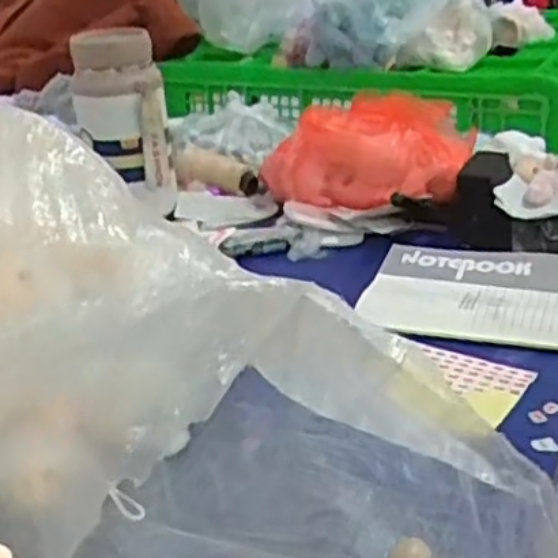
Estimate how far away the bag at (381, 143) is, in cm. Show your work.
Edges: (265, 159), (470, 158)
Actual span ≈ 22.6 cm
Span in the image = √((470 − 265)² + (159 − 158)²) = 205 px
Focal length ≈ 860 px
Depth = focal length × actual span / span in the image = 860 × 22.6 / 205 = 94.8 cm
